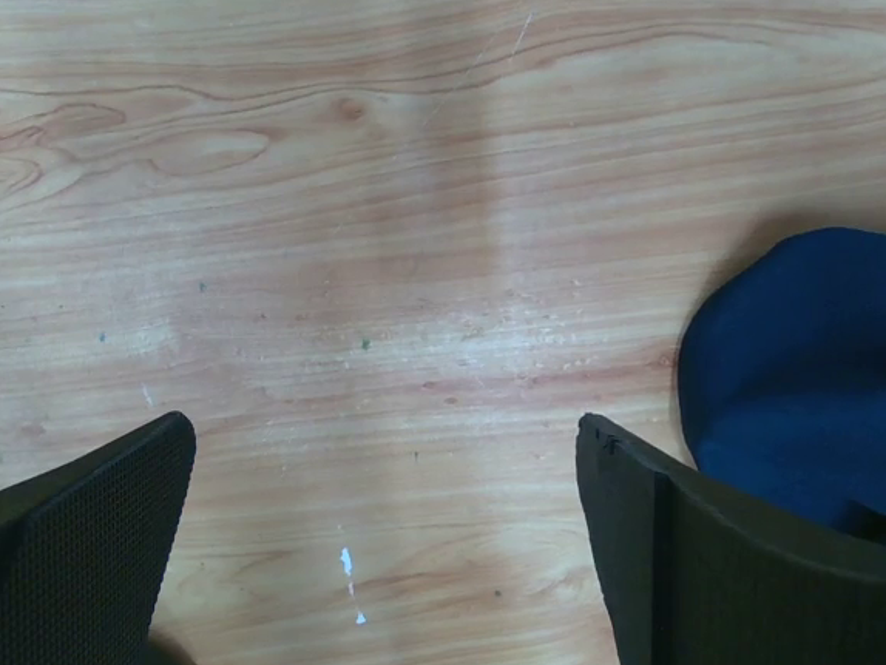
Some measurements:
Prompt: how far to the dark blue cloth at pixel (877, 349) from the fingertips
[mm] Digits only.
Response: 185

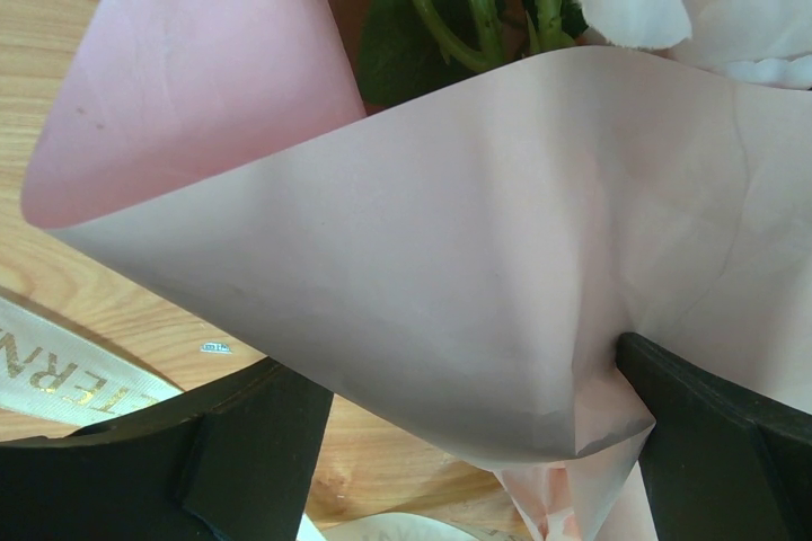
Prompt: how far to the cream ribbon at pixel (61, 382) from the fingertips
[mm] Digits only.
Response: 123

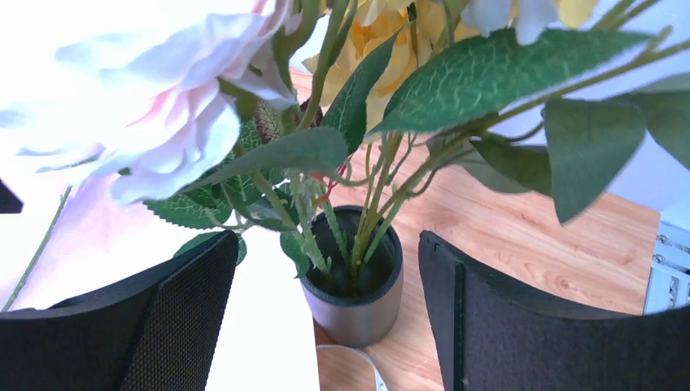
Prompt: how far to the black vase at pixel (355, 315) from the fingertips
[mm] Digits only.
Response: 120

